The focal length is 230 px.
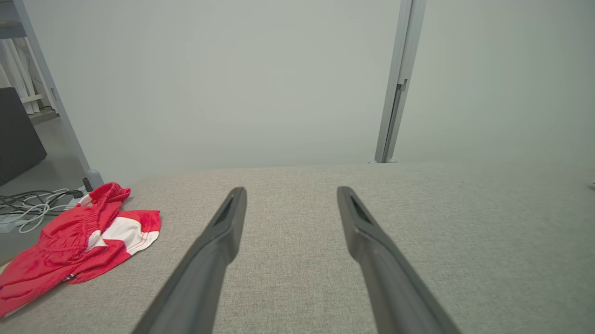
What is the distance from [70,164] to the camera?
1.44 meters

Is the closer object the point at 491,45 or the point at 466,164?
the point at 466,164

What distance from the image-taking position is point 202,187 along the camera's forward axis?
403 millimetres

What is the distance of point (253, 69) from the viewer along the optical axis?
63.9 cm

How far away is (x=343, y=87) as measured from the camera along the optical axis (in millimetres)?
676

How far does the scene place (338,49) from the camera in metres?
0.63

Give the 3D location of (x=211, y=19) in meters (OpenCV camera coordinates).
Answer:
(-0.224, -0.410, 0.576)

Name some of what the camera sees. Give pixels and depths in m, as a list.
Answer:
- crumpled garment (79,241): 0.246 m
- post (395,93): 0.698 m
- table (465,232): 0.279 m

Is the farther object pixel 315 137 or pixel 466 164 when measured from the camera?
pixel 315 137

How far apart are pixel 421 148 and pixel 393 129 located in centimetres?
13.7

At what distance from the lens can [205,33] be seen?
59.0 centimetres

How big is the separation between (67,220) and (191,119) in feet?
1.54

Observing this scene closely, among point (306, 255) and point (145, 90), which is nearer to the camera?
point (306, 255)

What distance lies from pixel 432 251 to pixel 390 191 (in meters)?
0.13

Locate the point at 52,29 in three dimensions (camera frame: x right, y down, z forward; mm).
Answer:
(-650, -393, 553)

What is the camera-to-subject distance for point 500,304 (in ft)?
0.66

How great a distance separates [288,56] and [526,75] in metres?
0.74

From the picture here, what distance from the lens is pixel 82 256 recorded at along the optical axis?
0.24 meters
